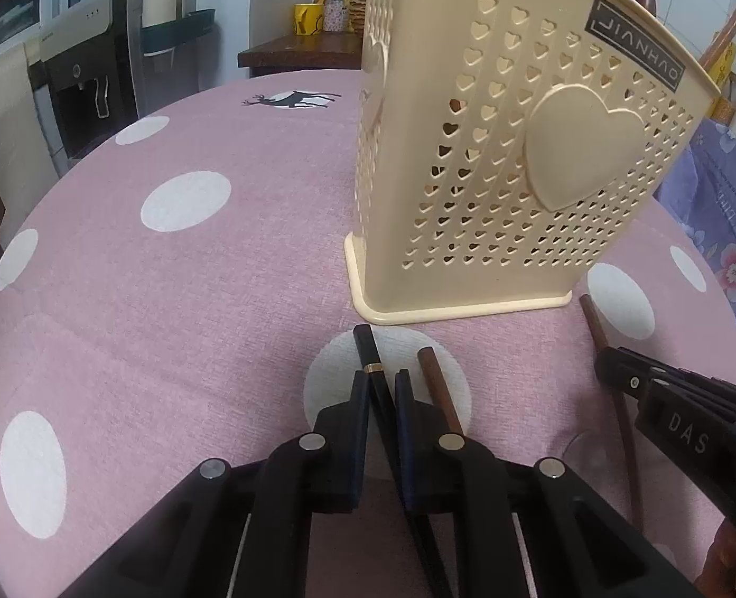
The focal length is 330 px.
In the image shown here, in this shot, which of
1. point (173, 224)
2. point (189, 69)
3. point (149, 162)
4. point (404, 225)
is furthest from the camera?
point (189, 69)

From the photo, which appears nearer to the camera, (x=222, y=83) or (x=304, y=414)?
(x=304, y=414)

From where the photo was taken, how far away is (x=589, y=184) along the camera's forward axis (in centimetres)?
9.3

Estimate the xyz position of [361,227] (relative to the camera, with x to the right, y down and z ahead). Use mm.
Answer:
(-3, -31, 138)

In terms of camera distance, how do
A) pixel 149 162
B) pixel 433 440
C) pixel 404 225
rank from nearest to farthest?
pixel 433 440
pixel 404 225
pixel 149 162

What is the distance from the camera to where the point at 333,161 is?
0.23 m

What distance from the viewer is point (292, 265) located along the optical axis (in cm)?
16.7

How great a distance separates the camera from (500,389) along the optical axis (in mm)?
136

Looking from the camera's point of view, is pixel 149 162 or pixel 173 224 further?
pixel 149 162

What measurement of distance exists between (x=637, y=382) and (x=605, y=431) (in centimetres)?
3.6

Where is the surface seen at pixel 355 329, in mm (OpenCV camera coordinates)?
(-6, 14, 145)

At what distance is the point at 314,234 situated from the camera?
7.21 inches

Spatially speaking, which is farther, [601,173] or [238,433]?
[238,433]

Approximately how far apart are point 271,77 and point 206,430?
462 millimetres

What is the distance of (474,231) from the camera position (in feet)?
0.37

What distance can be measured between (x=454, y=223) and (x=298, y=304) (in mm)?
83

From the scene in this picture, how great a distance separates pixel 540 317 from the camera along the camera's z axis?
164mm

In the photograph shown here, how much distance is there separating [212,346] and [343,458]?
0.09m

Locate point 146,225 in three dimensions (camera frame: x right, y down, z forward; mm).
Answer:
(-149, -49, 176)

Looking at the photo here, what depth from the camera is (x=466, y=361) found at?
14.4 centimetres

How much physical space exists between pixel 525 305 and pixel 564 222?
60mm

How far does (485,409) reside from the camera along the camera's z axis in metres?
0.13

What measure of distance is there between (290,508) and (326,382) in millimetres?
76
